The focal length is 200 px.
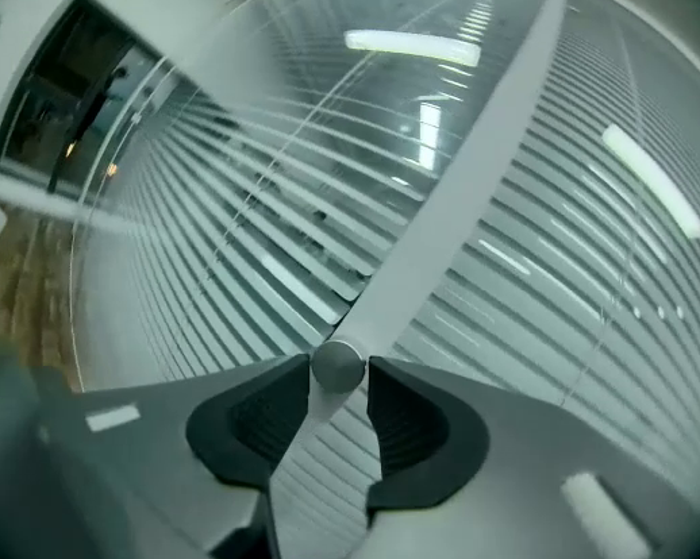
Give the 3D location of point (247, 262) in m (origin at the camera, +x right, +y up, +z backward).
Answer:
(-0.100, 0.016, -0.187)

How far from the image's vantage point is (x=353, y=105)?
16.6 cm

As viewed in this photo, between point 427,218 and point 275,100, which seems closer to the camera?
point 427,218

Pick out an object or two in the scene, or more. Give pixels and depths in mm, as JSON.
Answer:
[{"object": "small round knob", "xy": [338, 363], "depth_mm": 109}]

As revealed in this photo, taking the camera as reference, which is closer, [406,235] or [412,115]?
[406,235]

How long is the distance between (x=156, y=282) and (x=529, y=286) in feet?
1.406

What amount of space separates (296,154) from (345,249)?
116 mm

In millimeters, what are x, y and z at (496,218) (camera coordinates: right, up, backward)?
(107, 43, -126)

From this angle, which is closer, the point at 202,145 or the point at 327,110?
the point at 327,110

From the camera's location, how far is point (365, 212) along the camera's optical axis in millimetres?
157

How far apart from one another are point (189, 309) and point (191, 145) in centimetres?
28.0

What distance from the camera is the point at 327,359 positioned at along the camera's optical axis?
0.362 feet

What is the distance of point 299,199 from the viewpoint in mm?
175

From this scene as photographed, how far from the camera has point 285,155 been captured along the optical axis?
0.185 meters

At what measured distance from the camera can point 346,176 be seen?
164 mm

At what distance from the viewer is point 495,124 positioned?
98 mm

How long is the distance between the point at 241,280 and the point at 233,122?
0.781 feet

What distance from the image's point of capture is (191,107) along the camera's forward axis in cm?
27.8
